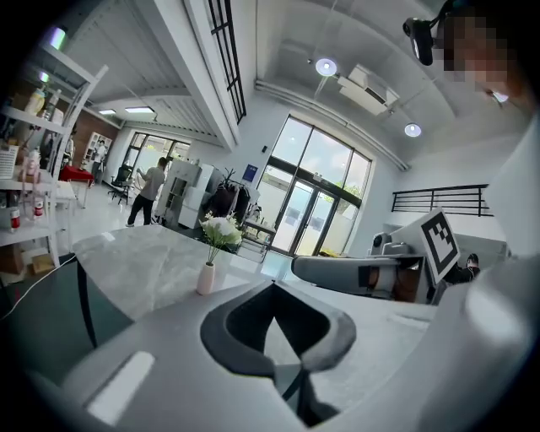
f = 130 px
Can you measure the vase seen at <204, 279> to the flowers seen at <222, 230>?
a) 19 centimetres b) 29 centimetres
a
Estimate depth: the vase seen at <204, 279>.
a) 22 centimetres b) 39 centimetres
b
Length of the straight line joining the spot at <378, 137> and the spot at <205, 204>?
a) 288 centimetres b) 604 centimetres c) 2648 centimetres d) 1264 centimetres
b
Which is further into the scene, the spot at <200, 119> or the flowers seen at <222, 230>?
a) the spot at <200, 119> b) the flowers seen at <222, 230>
a
